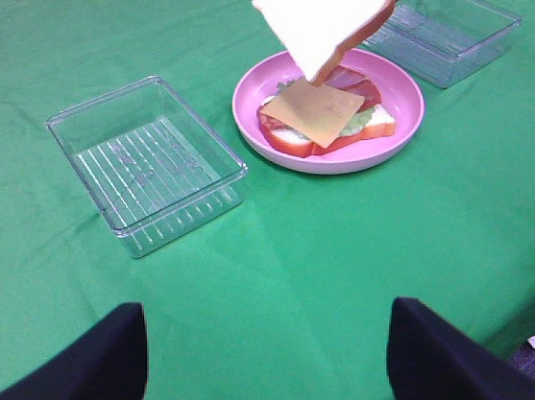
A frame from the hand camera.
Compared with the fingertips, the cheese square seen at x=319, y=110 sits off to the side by 0.065 metres to the right.
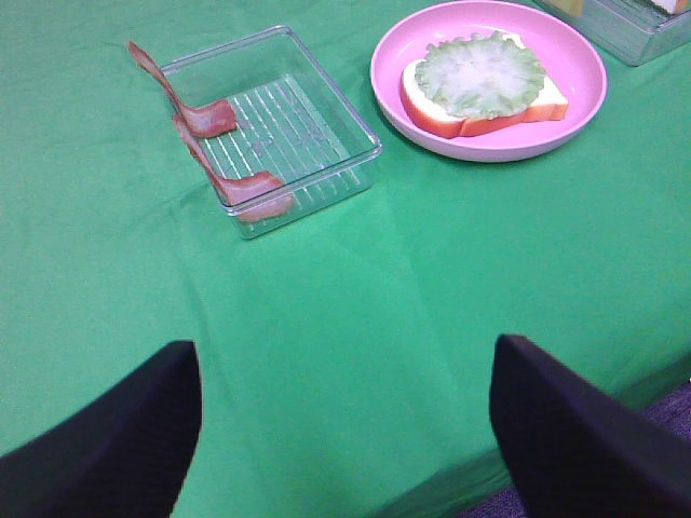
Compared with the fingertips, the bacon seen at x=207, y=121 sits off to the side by 0.122 metres to the left.
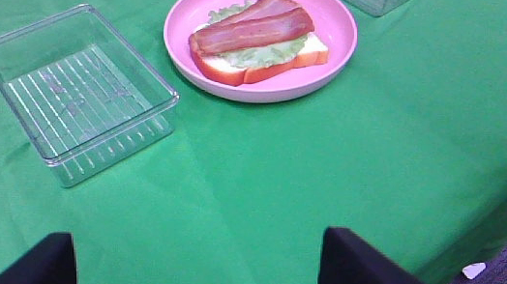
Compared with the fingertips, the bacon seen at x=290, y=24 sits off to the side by 0.110 metres to the right.
